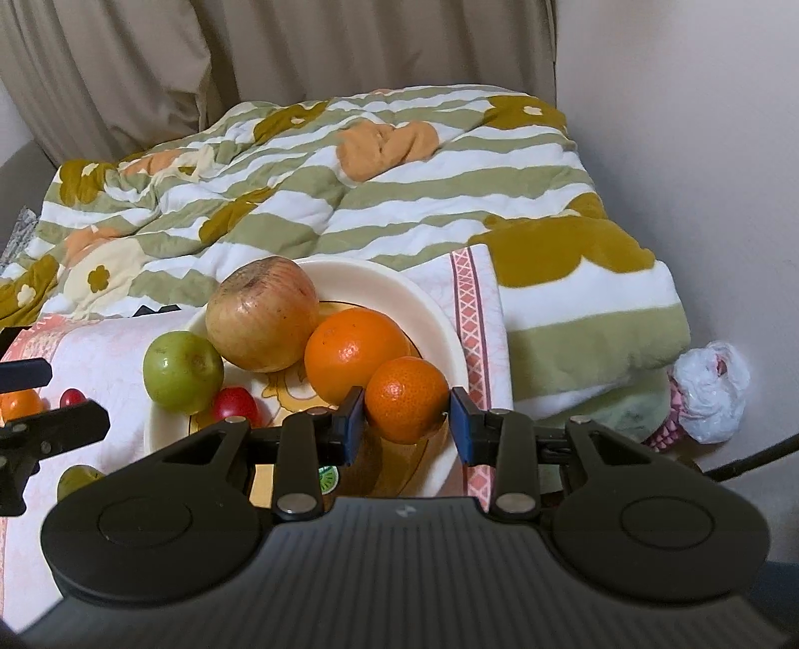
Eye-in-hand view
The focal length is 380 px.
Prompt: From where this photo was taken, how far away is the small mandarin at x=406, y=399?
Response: Around 12.2 cm

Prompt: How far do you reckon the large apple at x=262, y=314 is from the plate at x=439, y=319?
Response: Around 9.8 cm

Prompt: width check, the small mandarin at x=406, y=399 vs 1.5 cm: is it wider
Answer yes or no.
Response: Yes

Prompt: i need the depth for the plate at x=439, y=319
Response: Around 20.7 cm

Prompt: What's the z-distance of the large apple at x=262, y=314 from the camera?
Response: Around 19.4 cm

